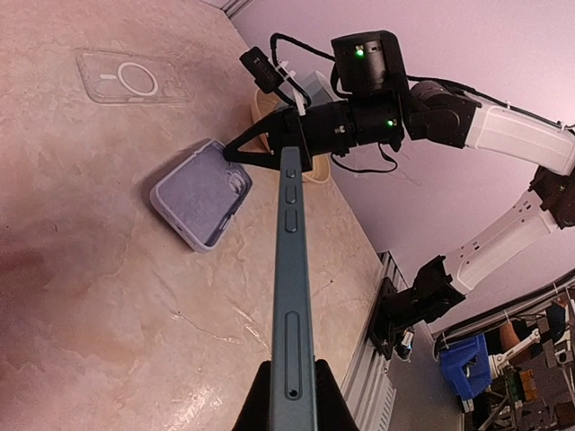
[INFO] which nearer the surface at (436, 136) vs the surface at (482, 187): the surface at (436, 136)
[INFO] camera range to the surface at (528, 199): 369 millimetres
[INFO] distance from camera to the surface at (513, 416): 2426 millimetres
[INFO] z offset the surface at (237, 24) from the surface at (377, 94): 417 millimetres
[INFO] the surface at (378, 266) z-depth: 650 millimetres
